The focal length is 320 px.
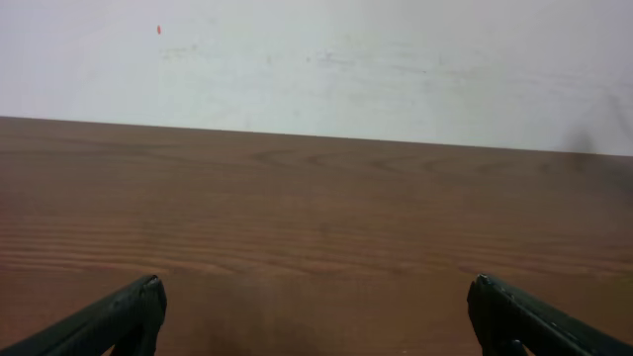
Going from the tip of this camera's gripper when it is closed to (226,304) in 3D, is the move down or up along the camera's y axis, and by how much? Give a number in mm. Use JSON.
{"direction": "down", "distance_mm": 77}

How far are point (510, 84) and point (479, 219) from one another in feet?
1.00

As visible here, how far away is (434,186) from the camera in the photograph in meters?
0.50

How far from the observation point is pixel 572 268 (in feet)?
1.23

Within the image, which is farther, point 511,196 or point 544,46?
point 544,46

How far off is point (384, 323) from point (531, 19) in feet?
1.84

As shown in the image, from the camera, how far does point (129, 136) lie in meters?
0.53

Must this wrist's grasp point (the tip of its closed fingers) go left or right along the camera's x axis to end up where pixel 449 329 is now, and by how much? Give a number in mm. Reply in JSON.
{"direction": "right", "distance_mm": 118}

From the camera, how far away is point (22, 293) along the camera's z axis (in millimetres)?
270

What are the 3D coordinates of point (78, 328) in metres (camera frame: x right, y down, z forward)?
(-0.048, 0.030, 0.064)

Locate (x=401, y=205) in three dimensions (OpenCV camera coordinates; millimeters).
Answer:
(113, 37, 444)

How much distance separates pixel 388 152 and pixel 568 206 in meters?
0.29

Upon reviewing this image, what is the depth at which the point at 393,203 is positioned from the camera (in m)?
0.45

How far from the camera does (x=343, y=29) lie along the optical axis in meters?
0.52

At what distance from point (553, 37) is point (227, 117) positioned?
23.10 inches

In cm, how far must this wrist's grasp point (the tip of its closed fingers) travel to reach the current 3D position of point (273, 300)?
21.5

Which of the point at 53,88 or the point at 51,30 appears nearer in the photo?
the point at 51,30

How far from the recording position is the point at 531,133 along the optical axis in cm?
64.3

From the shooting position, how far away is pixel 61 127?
529 millimetres

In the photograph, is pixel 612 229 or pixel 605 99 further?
pixel 605 99

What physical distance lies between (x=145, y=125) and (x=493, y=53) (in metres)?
0.62

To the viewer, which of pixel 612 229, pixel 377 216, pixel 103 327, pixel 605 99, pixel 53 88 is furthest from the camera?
pixel 605 99

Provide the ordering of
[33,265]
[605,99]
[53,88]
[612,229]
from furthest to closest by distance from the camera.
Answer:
[605,99] → [53,88] → [612,229] → [33,265]

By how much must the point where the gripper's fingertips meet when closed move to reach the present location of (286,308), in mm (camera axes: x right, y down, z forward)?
(-28, 82, 191)

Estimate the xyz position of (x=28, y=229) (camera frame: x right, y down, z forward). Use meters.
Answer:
(-0.302, 0.053, 0.330)

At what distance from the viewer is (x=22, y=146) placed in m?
0.47

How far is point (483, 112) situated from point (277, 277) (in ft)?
1.68
